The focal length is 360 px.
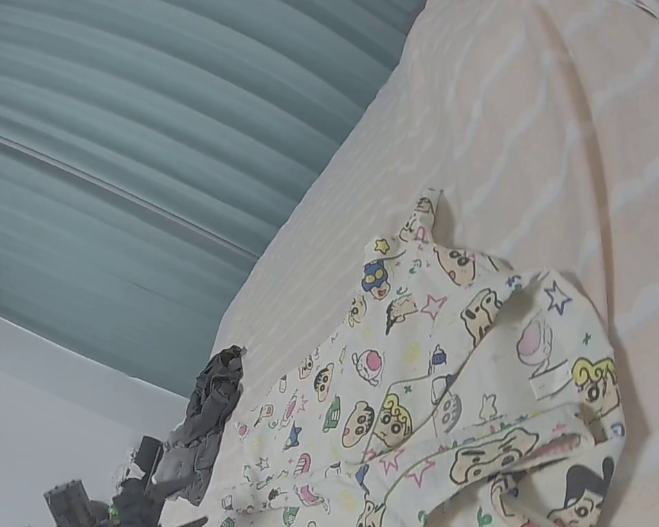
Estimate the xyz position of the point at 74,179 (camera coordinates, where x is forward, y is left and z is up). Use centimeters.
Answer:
(171.0, 134.2, 53.2)

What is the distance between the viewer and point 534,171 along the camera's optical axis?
0.298 meters

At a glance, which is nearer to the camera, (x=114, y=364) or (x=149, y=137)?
(x=149, y=137)

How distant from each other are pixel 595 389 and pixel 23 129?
2.376 m

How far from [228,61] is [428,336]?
1.591 metres

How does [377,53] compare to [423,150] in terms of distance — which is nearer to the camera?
[423,150]

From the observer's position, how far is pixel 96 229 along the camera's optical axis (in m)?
1.877

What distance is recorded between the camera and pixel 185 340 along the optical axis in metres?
2.376

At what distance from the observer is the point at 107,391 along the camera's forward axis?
8.029 feet

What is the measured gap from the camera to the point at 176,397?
8.998 feet

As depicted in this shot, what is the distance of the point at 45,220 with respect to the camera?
182.8 cm

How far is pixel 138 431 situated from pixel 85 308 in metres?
1.074

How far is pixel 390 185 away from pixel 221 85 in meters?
1.255

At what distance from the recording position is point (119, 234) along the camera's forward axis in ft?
6.236

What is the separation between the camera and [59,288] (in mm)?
2114

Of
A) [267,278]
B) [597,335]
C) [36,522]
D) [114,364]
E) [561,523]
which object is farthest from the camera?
[114,364]

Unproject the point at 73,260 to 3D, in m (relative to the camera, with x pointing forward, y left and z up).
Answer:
(1.989, 1.602, 0.106)

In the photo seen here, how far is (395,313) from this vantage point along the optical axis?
0.400 meters

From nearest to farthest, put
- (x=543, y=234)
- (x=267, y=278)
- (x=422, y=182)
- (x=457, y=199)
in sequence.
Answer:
(x=543, y=234) < (x=457, y=199) < (x=422, y=182) < (x=267, y=278)

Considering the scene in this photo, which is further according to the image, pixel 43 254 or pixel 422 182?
pixel 43 254

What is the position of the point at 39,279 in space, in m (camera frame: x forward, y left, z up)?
(2.064, 1.994, 0.010)

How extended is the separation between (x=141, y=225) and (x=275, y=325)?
138.9cm

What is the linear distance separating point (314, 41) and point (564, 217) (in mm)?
1527
